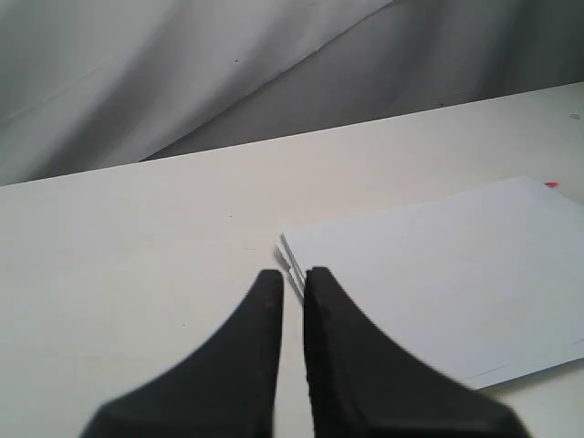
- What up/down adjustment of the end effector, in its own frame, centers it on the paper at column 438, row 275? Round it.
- Down by 0.14 m
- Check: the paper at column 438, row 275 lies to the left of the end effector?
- Nope
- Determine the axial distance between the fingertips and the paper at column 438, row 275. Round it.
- 0.26 m
